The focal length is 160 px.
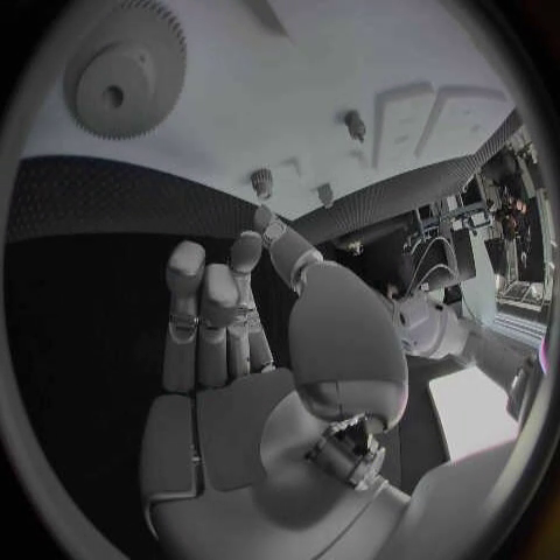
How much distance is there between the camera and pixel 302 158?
137 mm

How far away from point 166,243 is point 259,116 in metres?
0.227

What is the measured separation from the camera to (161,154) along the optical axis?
0.083 metres

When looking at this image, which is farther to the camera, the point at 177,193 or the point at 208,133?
the point at 177,193

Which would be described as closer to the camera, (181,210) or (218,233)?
(181,210)

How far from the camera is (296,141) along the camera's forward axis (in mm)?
115

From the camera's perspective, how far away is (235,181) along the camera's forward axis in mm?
146

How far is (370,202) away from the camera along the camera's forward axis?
310 millimetres

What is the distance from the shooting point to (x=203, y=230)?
9.53 inches

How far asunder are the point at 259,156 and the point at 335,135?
70 mm

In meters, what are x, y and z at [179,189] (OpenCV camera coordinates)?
(-0.095, -0.072, 0.130)

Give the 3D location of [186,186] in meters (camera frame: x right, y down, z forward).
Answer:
(-0.087, -0.073, 0.129)

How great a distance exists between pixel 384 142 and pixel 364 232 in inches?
50.78

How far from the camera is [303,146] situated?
12.2 centimetres

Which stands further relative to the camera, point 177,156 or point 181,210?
point 181,210

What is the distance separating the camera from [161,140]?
73 mm

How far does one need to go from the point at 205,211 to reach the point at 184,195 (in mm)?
47
